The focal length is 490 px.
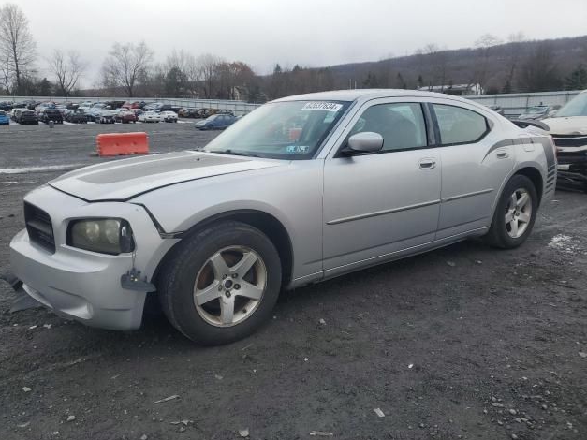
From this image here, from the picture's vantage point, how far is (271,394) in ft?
8.58

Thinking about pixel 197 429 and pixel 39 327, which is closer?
pixel 197 429

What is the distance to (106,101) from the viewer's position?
262 feet

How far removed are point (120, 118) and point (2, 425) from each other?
162 feet

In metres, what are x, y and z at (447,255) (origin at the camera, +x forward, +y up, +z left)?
(4.99, -0.36, -1.59)

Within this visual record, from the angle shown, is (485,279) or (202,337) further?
(485,279)

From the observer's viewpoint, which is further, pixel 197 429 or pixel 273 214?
pixel 273 214

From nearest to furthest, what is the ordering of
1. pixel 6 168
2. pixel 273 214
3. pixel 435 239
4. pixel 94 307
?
1. pixel 94 307
2. pixel 273 214
3. pixel 435 239
4. pixel 6 168

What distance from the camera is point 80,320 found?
277 cm

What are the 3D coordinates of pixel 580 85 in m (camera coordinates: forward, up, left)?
(64.05, 17.74, -37.95)

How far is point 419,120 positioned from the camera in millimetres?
4182

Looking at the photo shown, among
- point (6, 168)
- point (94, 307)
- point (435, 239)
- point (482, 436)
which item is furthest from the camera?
point (6, 168)

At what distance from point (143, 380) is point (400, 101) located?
9.60 feet

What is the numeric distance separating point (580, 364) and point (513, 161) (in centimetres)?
246

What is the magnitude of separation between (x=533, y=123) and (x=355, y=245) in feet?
13.5

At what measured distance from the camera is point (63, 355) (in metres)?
3.02

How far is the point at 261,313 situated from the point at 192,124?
145 feet

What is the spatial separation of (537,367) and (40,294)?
9.87 ft

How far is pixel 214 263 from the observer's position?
2966 millimetres

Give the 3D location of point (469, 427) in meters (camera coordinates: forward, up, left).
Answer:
(2.34, -1.00, -0.85)

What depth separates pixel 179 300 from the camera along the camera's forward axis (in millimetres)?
2823

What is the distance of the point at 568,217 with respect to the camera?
6501 millimetres

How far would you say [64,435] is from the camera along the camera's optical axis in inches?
90.5
